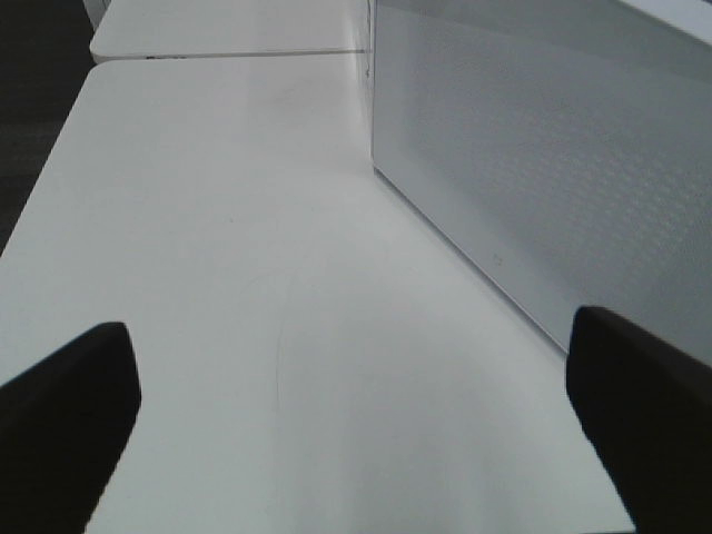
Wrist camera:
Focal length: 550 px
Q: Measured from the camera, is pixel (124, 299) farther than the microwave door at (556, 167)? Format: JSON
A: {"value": true}
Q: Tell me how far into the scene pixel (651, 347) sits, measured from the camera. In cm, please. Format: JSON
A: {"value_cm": 9.9}
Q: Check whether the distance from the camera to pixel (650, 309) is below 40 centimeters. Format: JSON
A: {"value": true}
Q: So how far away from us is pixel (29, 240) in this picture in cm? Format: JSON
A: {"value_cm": 49.1}
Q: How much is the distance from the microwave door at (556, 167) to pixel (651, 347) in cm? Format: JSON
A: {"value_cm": 25.3}
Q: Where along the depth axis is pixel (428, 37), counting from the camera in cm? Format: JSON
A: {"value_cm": 39.0}
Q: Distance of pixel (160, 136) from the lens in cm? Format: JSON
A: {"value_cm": 59.0}
